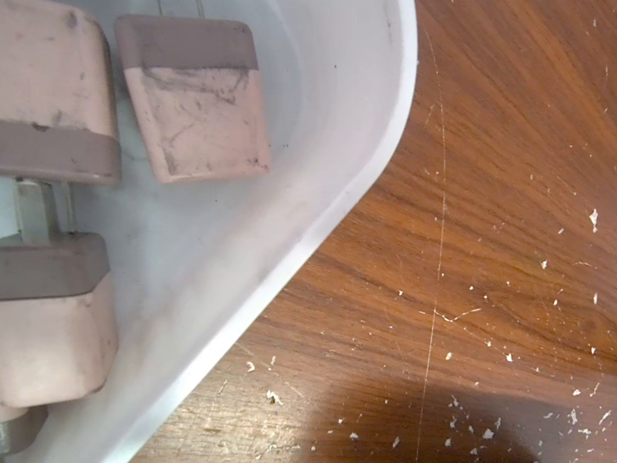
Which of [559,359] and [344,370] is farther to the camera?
[559,359]

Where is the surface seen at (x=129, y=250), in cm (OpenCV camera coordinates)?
(-6.8, 0.9, 16.0)

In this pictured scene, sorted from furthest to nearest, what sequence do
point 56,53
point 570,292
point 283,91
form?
point 570,292, point 283,91, point 56,53

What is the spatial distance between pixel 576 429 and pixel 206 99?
363 millimetres

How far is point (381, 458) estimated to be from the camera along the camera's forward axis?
21.3 cm

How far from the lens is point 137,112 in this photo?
0.438 ft

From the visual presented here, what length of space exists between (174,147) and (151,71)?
2.1 cm

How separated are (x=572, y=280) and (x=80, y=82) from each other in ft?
0.967

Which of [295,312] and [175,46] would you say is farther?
[295,312]

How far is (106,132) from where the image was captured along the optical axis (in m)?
0.131

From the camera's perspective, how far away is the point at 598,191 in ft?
0.782

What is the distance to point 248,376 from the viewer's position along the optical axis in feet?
0.596

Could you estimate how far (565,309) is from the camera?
24.6 cm

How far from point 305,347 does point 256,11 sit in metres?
0.139

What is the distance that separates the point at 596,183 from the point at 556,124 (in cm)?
6.0

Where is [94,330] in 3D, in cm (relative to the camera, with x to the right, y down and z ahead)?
(-6.5, 3.0, 12.5)

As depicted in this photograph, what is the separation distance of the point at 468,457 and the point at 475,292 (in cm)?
11.9

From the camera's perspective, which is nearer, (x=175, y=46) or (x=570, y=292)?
(x=175, y=46)

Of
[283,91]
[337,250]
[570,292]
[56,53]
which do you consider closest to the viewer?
[56,53]

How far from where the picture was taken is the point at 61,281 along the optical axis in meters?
0.119

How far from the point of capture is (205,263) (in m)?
0.160

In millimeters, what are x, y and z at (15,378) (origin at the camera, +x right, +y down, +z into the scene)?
(-84, 41, 119)

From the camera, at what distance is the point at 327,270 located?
187 millimetres
